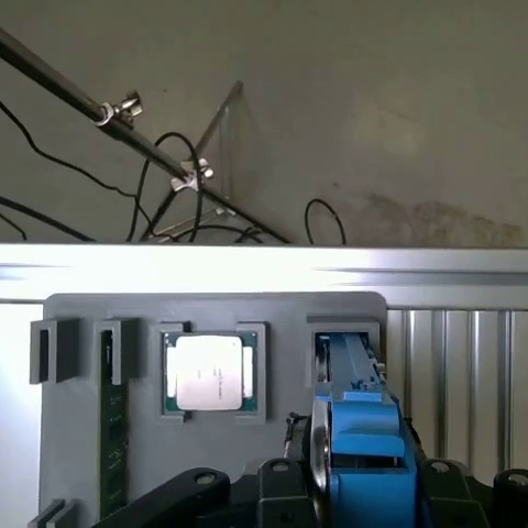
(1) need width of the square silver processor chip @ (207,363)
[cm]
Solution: 4.3 centimeters
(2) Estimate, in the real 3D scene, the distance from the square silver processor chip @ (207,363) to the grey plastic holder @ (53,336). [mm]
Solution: 85 millimeters
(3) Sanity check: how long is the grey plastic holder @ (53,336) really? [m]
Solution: 0.035 meters
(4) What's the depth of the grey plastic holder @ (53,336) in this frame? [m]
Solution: 0.235 meters
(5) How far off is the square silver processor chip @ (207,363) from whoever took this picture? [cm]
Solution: 24.4 centimeters
